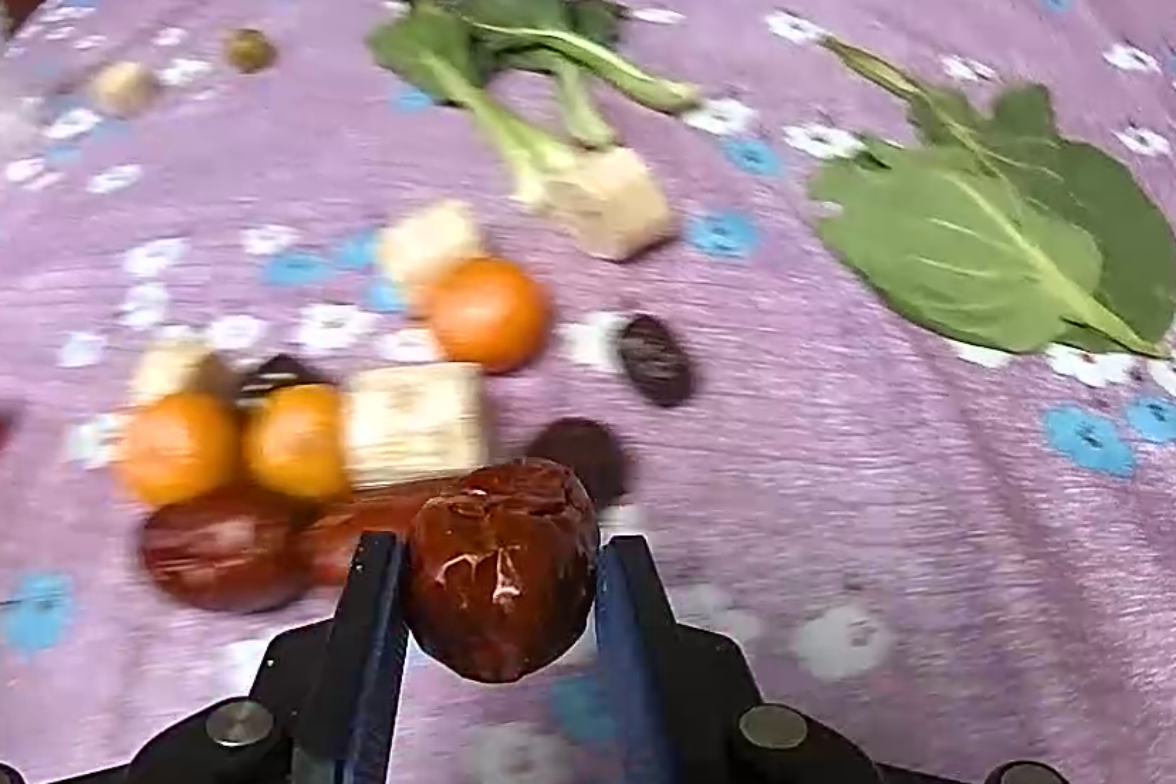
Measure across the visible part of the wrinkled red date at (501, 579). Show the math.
True size ≈ 3.1 cm
Opposite edges: (499, 684), (504, 464)
Size in pixels = √((504 - 499)² + (684 - 464)²) = 220 px
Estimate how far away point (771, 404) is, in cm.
22.4
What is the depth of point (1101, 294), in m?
0.217
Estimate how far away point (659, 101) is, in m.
0.323
